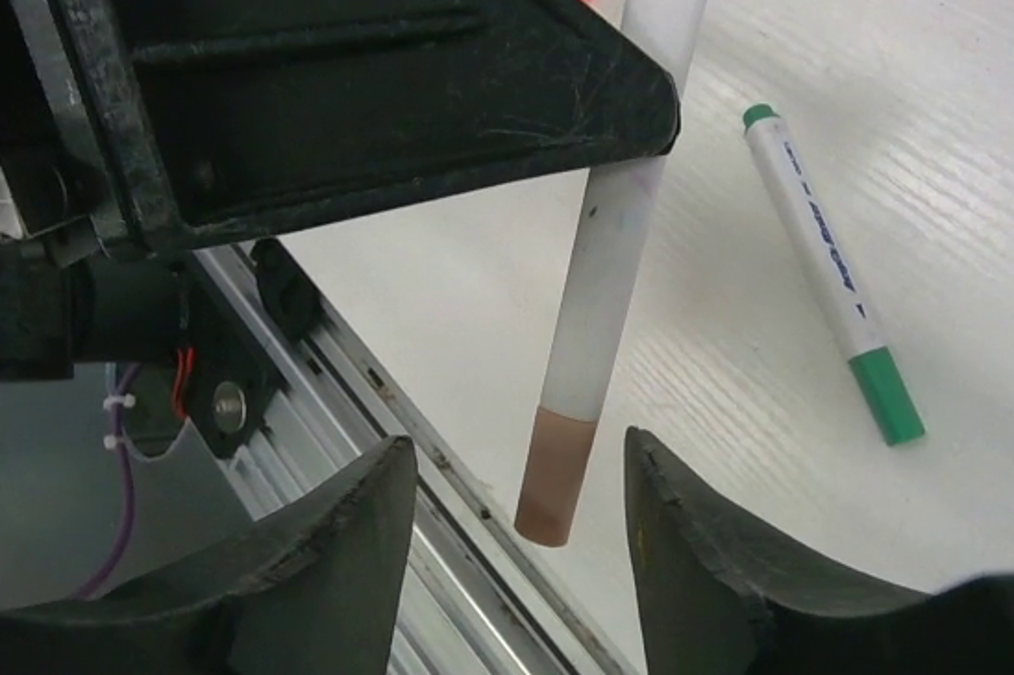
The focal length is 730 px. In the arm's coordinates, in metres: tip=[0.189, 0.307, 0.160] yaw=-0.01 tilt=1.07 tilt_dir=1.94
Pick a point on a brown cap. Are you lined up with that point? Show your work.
Brown cap: at (563, 441)
Going straight down, the gripper lands at: (740, 429)
Offset right in the image: about 0.010 m (as if seen from straight overhead; perspective puts the point's pixel left of the landing spot)
Offset up in the image: about 0.001 m
Image right, in the arm's axes = (cos(yaw), sin(yaw)) = (cos(-0.01), sin(-0.01)) = (1.000, -0.010)
Image up, in the arm's axes = (-sin(yaw), cos(yaw)) = (0.010, 1.000)
Move = offset right * image right + offset up * image up = 0.010 * (1.000, -0.010) + 0.001 * (0.010, 1.000) = (0.010, 0.001) m
New position = tip + move = (0.189, 0.307) + (0.010, 0.001) = (0.199, 0.308) m
Distance to move = sqrt(0.010^2 + 0.001^2) = 0.010 m
Lined up (within 0.02 m)? 0.010 < 0.02, so yes
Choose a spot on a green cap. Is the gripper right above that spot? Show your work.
Green cap: at (876, 368)
Going straight down, the gripper lands at: (740, 429)
Offset right in the image: about 0.047 m
Offset up in the image: about 0.018 m
Image right, in the arm's axes = (cos(yaw), sin(yaw)) = (cos(-0.01), sin(-0.01)) = (1.000, -0.010)
Image up, in the arm's axes = (-sin(yaw), cos(yaw)) = (0.010, 1.000)
Move = offset right * image right + offset up * image up = 0.047 * (1.000, -0.010) + 0.018 * (0.010, 1.000) = (0.047, 0.018) m
New position = tip + move = (0.189, 0.307) + (0.047, 0.018) = (0.236, 0.325) m
Distance to move = sqrt(0.047^2 + 0.018^2) = 0.050 m
Lined up (within 0.02 m)? 0.050 >= 0.02, so no
